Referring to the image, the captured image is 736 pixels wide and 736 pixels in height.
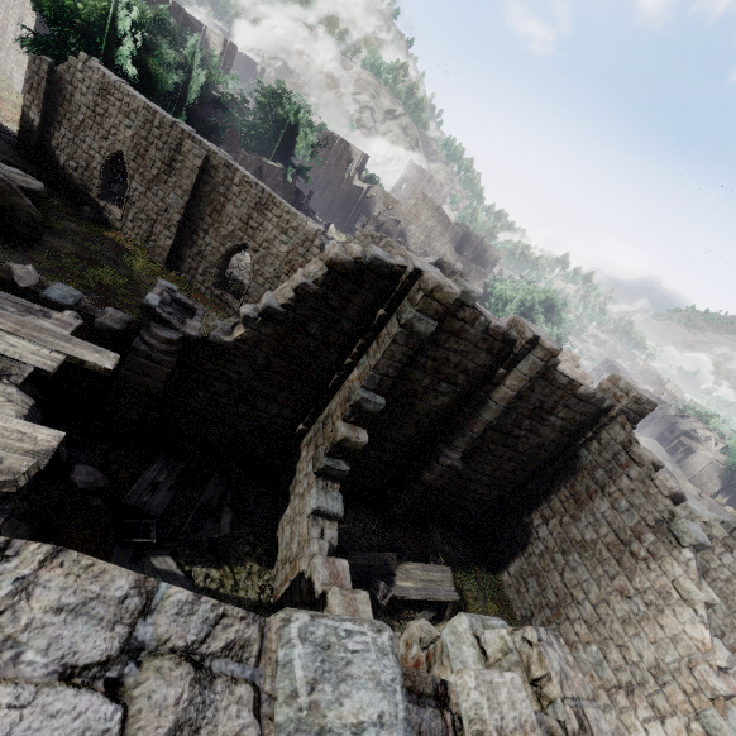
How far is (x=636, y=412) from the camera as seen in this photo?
1394 cm

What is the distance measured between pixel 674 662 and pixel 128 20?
3839 centimetres

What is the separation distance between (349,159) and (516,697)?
8755cm

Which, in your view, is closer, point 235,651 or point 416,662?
point 235,651

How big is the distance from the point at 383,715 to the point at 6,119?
39755 millimetres

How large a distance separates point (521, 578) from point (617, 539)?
3.88 metres

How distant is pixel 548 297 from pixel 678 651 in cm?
7055

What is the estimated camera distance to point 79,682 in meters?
1.13

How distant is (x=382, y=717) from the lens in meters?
1.68

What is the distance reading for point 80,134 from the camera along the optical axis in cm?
2165

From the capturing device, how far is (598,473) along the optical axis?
44.8ft

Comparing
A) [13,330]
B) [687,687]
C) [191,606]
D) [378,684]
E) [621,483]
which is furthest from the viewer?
[621,483]

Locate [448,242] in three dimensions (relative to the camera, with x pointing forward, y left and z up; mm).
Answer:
(75302, -15030, 23423)

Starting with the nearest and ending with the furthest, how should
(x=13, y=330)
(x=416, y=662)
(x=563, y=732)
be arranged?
(x=563, y=732) < (x=13, y=330) < (x=416, y=662)

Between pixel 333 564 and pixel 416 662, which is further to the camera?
pixel 333 564

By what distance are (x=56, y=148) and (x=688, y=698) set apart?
34.2 meters

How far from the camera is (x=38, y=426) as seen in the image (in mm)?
3601

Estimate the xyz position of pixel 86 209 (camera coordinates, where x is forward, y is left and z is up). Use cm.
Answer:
(2154, 1468, 831)

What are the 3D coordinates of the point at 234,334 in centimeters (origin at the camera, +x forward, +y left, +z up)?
(1068, 348, 88)

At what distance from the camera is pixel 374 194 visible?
7579 cm

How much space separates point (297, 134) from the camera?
1666 inches

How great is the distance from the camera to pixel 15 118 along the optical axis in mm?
28842
